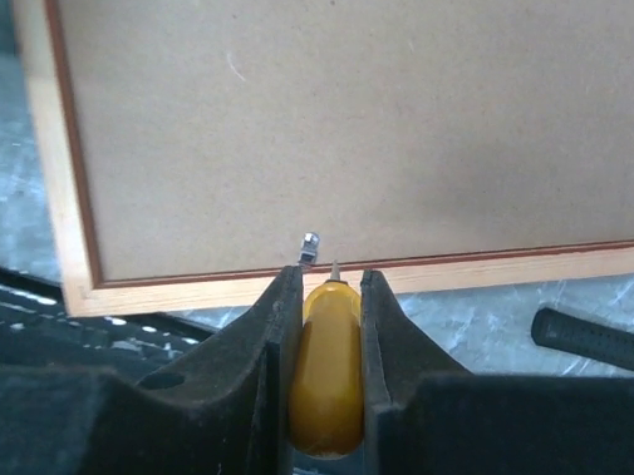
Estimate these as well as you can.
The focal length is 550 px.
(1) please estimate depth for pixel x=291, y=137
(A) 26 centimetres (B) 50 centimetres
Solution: (A)
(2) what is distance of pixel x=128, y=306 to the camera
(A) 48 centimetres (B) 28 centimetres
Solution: (B)
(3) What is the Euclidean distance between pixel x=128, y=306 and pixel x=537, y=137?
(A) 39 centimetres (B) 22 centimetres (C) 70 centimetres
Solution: (B)
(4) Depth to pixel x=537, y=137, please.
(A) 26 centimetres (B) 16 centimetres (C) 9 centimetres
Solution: (A)
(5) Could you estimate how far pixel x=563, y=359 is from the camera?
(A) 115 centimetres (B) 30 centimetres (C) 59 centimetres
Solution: (B)
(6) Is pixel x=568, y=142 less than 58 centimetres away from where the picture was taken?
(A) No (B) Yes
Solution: (B)
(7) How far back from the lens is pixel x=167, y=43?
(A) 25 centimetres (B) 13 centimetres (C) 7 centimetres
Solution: (A)
